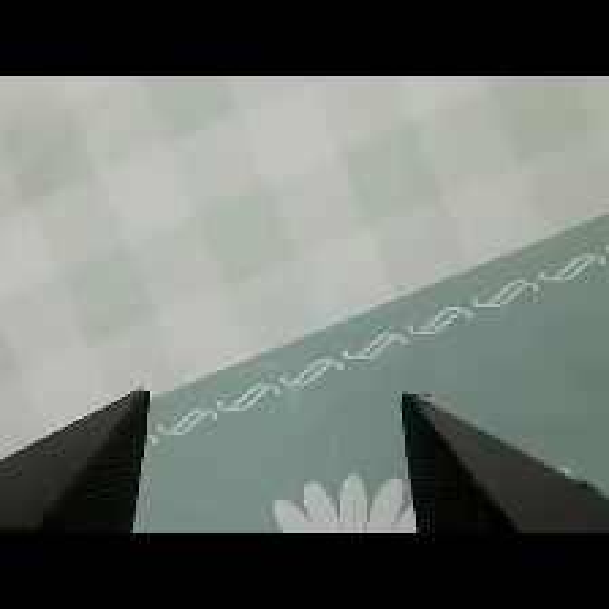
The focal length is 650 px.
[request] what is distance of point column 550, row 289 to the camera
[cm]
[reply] 32.5 cm
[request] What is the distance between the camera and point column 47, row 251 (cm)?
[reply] 33.7 cm
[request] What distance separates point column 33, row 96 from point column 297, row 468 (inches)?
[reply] 9.2 in
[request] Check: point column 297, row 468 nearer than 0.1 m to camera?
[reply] no
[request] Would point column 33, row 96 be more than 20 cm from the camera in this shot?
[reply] yes
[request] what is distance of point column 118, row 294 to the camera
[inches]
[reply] 13.2 in
